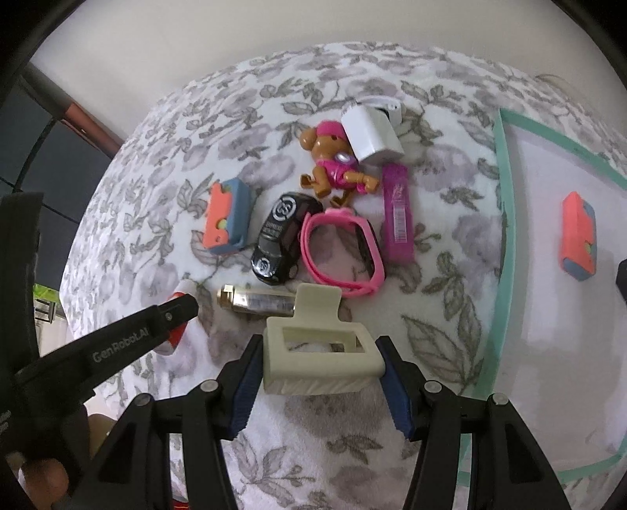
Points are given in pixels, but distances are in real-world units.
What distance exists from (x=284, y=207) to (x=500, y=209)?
0.557 feet

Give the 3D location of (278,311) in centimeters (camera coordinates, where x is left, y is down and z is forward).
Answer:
(2.7, 2.3, 16.1)

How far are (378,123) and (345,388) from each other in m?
0.175

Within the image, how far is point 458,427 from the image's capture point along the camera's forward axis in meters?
0.054

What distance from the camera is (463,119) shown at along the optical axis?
173mm

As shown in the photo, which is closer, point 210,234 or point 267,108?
point 210,234

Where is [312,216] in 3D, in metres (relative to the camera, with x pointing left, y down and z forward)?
(0.004, -0.040, 0.159)

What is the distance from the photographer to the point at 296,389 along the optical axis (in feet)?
0.312

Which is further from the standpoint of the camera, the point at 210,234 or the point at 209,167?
the point at 209,167

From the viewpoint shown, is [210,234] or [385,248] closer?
[385,248]

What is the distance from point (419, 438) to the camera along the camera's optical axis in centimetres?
6.2

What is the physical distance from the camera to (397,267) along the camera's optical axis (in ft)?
0.521

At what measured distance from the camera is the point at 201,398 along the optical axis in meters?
0.068

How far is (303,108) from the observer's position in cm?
23.6

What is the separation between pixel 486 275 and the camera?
0.454 ft

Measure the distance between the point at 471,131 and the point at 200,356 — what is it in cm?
32.9

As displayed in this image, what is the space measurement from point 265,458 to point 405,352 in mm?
134

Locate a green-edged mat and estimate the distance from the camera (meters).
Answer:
(505,235), 0.125 meters
